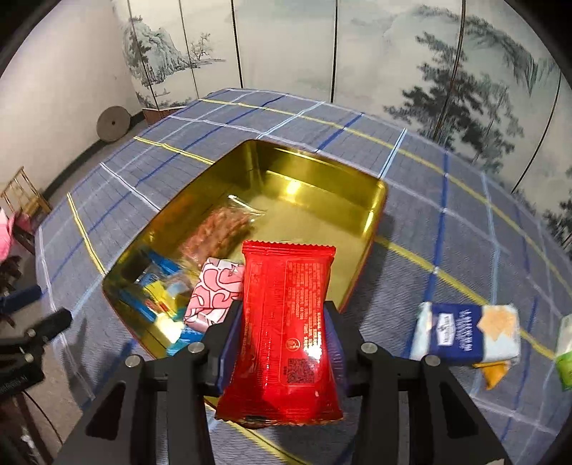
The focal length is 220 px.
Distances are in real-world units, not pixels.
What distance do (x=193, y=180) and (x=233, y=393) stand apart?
192mm

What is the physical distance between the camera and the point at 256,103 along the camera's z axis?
442 millimetres

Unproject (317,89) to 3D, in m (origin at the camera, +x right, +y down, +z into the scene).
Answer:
(0.166, -0.738, 0.827)

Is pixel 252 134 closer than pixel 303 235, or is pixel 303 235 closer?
pixel 303 235

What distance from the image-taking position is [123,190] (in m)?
0.285

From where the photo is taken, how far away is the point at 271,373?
0.090 meters

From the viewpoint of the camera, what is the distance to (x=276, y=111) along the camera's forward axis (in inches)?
16.05

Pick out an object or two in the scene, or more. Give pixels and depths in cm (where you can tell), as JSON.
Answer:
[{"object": "orange packet", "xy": [494, 372]}, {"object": "blue-and-white cracker pack", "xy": [464, 332]}, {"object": "pink patterned pack", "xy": [218, 290], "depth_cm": 12.7}, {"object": "gold tin", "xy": [375, 214]}, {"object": "red snack packet", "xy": [286, 322], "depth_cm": 10.7}, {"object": "green packet", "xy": [564, 353]}]

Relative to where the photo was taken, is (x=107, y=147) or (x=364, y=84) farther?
(x=107, y=147)

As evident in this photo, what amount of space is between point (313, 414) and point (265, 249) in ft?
0.318

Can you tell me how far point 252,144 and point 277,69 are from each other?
0.922 meters

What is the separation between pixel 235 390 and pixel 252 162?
0.252m

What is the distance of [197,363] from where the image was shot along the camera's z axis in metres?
0.067

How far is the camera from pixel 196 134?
0.367 meters

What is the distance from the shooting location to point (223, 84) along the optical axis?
3.280ft

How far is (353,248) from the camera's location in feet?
0.698

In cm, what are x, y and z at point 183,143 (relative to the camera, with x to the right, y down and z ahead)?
(-18.3, -19.5, 35.0)

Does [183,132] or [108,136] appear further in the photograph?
[108,136]
